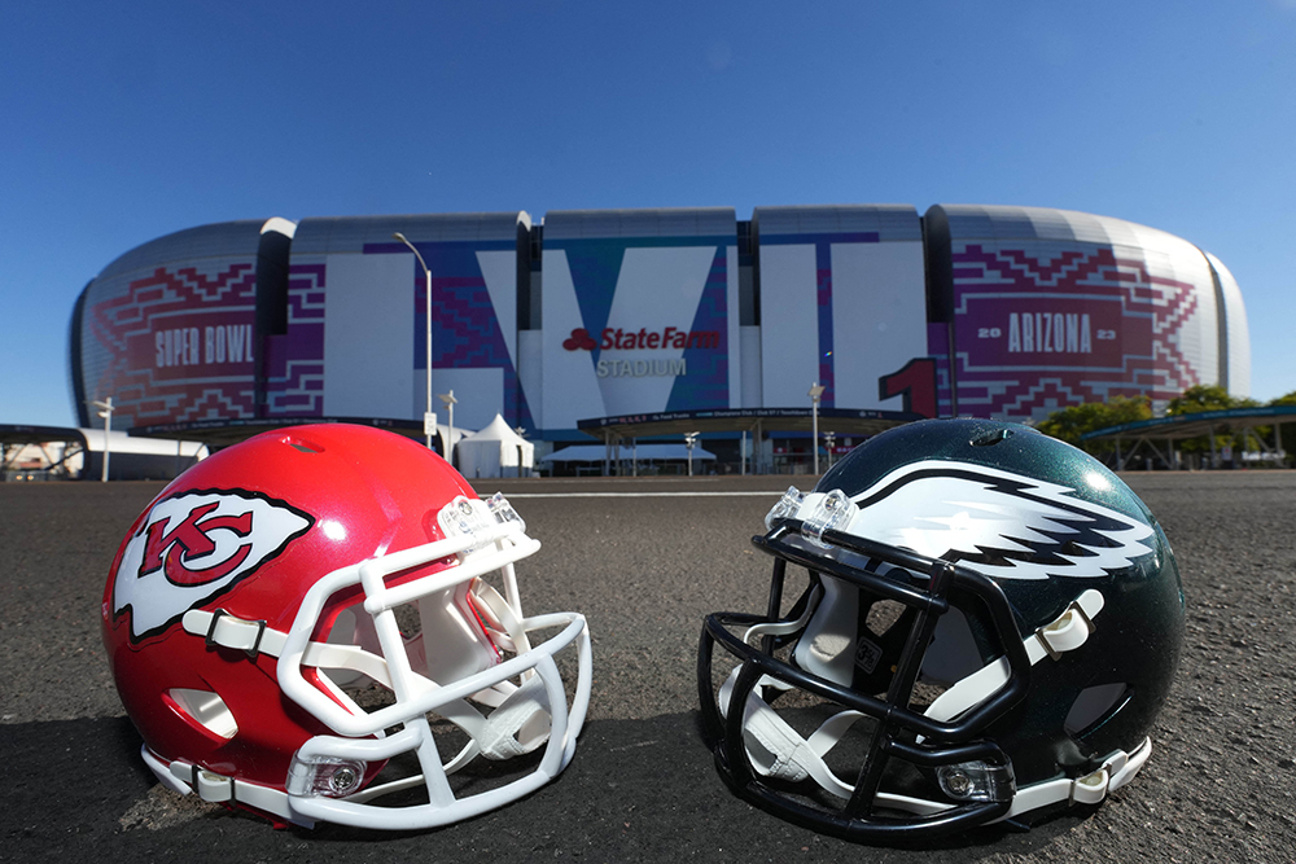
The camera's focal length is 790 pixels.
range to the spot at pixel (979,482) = 489 mm
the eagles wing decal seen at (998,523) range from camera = 476 mm
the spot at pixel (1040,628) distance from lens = 462 mm
